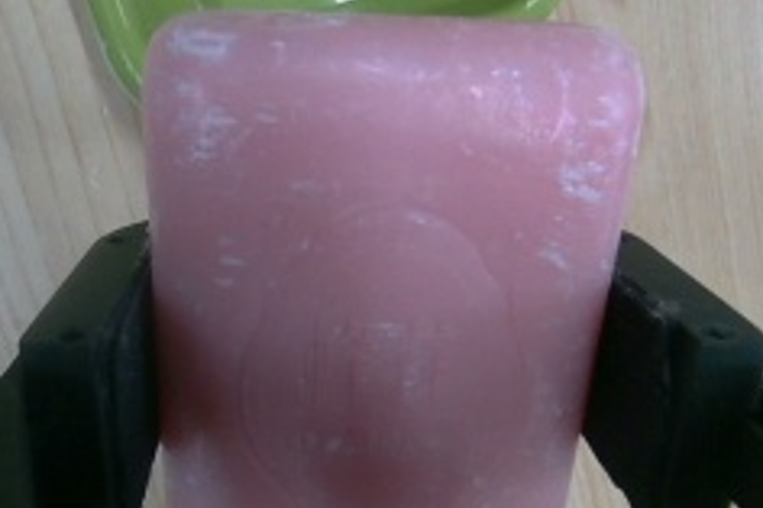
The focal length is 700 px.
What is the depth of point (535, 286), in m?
0.076
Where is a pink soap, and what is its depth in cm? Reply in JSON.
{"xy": [392, 153], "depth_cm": 7.1}
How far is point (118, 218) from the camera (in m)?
0.167
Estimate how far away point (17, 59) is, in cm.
15.3
